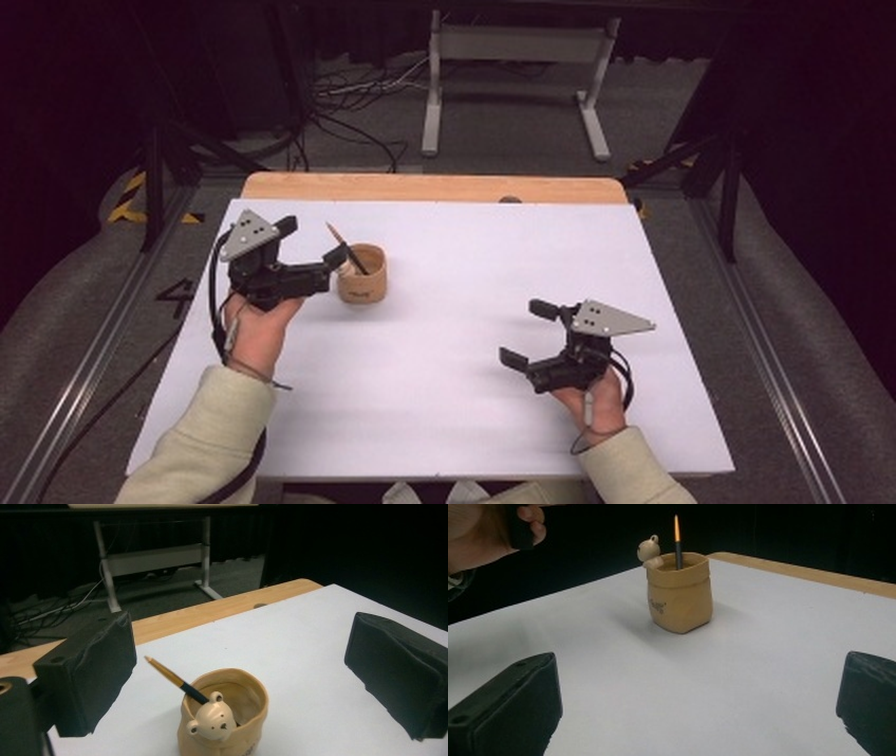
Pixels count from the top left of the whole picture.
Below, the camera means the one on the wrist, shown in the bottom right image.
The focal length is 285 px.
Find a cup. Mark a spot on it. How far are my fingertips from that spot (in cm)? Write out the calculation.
Where the fingertips would meet: at (694, 658), depth ≈ 11.2 cm
Cup: at (679, 594), depth ≈ 31.4 cm
Ahead = object depth - fingertip depth = 31.4 - 11.2 = 20.2 cm
Right of the fingertips ≈ 0.0 cm
Down from the fingertips ≈ -5.9 cm
Distance = sqrt(ahead^2 + right^2 + down^2) = sqrt(20.2^2 + 0.0^2 + (-5.9)^2) = 21.0 cm
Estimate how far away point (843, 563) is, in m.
1.321
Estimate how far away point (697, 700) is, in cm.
23.9
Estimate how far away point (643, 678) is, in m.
0.275
